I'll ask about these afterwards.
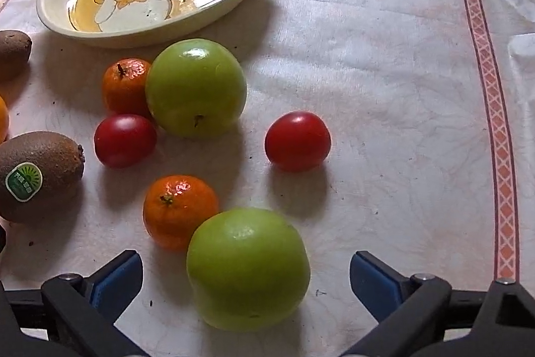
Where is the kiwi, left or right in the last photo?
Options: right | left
left

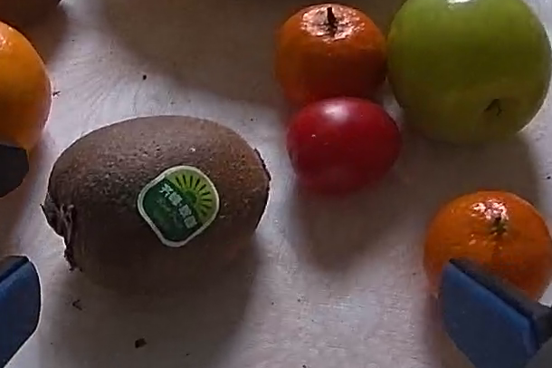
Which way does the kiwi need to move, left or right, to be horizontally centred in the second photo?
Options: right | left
right

